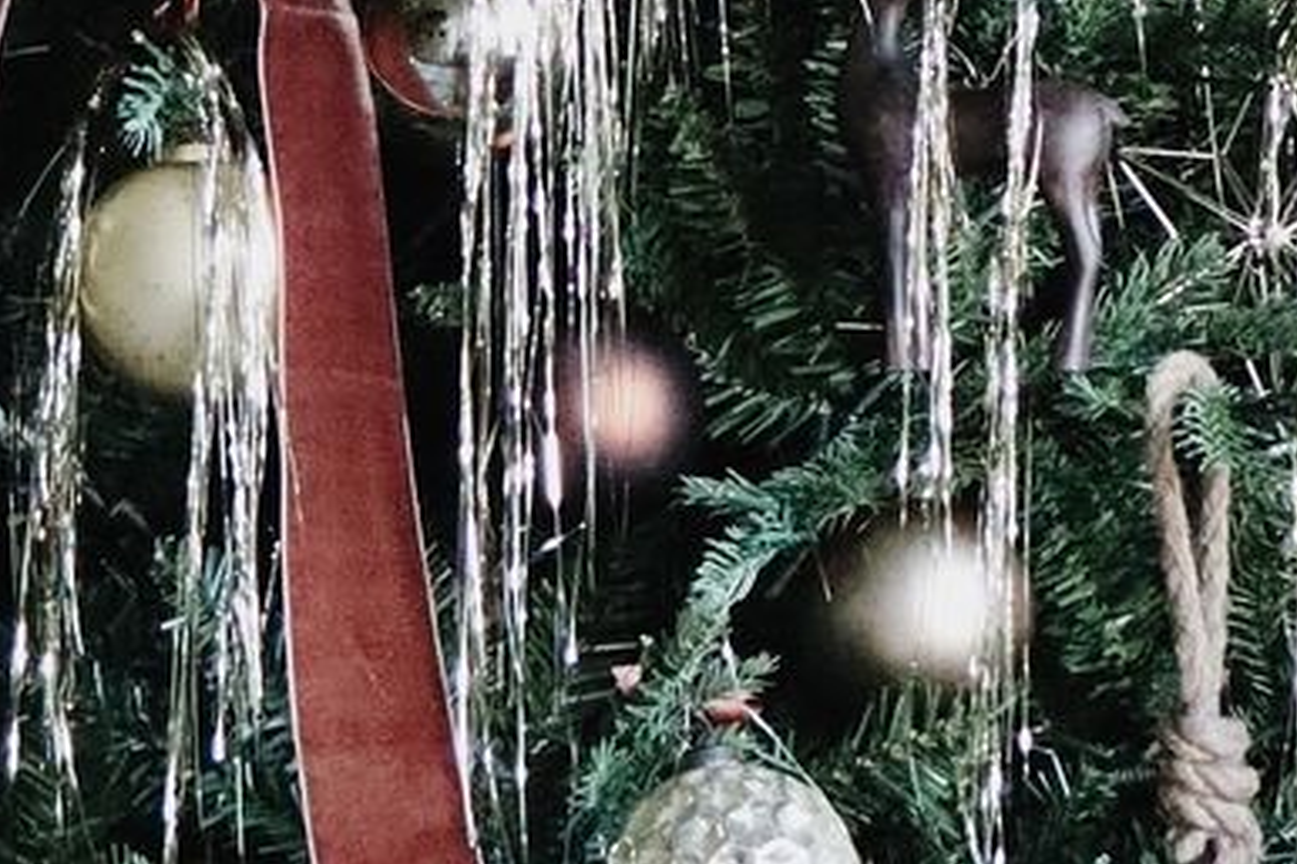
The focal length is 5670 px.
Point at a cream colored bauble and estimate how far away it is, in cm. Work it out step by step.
Position in the image: (179, 267)
Edges: (132, 384), (233, 152)
Size in pixels = √((233 - 132)² + (384 - 152)²) = 253 px
Real size ≈ 7.2 cm
Depth = focal length · real size / size in pixels = 5670 · 7.2 / 253 = 161.4 cm
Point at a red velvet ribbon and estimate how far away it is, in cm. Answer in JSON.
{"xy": [324, 448], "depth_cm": 159.5}
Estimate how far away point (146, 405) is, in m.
1.652
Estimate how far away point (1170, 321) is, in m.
1.665
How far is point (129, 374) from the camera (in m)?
1.629
